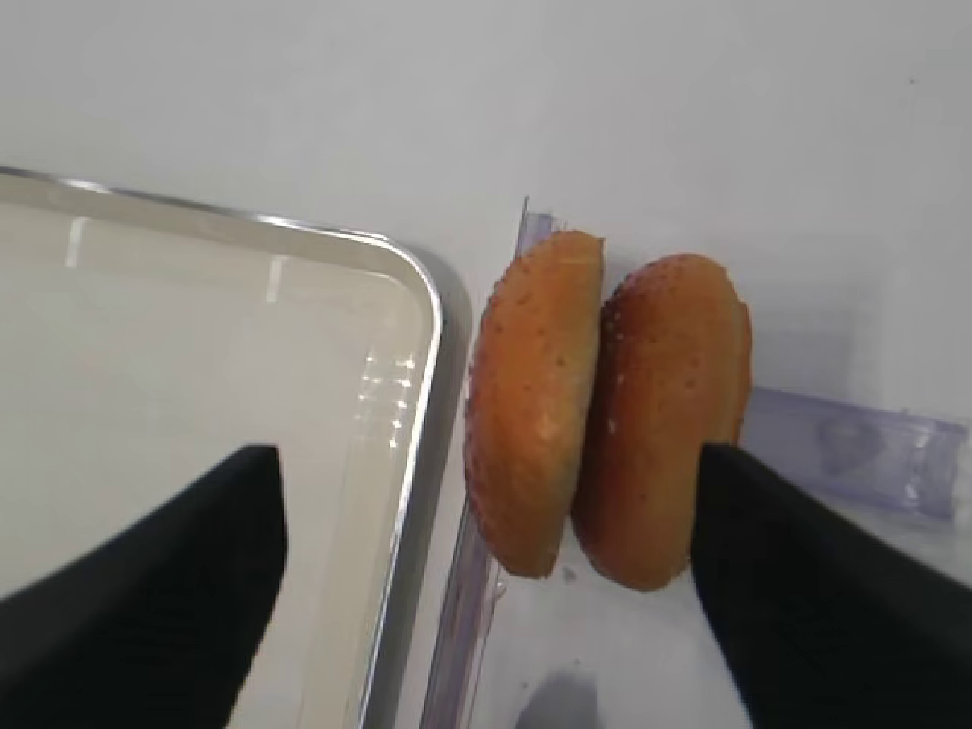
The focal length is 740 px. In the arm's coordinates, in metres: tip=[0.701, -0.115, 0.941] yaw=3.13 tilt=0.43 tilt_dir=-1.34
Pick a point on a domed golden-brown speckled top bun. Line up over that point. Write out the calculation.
Domed golden-brown speckled top bun: pixel (535, 356)
Going straight down, the gripper lands at: (507, 459)
Error right in the picture: about 0.006 m
Error up in the picture: about 0.023 m
Picture right, in the arm's axes = (cos(yaw), sin(yaw)) = (cos(3.13), sin(3.13)) = (-1.000, 0.012)
Picture up, in the arm's axes = (-sin(yaw), cos(yaw)) = (-0.012, -1.000)
Move = error right * picture right + error up * picture up = 0.006 * (-1.000, 0.012) + 0.023 * (-0.012, -1.000) = (-0.006, -0.023) m
Goal = tip + move = (0.701, -0.115) + (-0.006, -0.023) = (0.695, -0.138) m
Distance to move = sqrt((-0.006)^2 + (-0.023)^2) = 0.024 m
Lined up before the move (within 0.02 m)? 0.024 >= 0.02, so no
